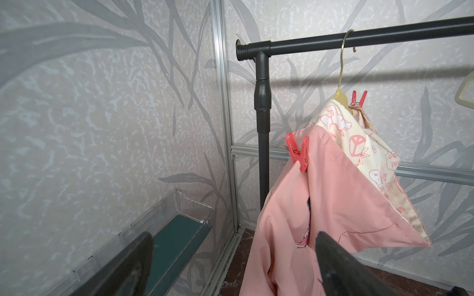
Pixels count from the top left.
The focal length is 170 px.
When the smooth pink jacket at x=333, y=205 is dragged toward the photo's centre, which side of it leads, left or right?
Left
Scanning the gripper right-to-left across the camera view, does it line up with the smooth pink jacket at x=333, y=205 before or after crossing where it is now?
Before
